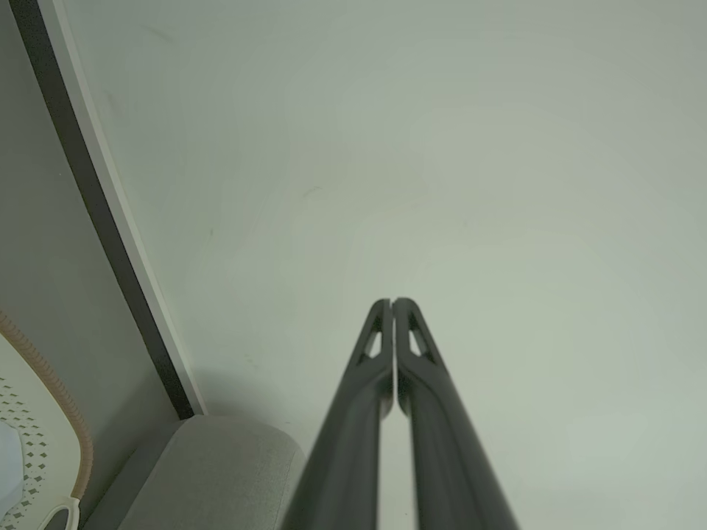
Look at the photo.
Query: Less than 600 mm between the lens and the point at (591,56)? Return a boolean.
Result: True
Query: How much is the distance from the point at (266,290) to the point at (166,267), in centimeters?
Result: 18.0 cm.
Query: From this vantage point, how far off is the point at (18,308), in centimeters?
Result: 50.4 cm.
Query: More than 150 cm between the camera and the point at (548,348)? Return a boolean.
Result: False
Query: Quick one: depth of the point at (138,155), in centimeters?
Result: 56.7 cm.
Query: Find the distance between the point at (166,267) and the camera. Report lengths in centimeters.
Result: 66.2 cm.
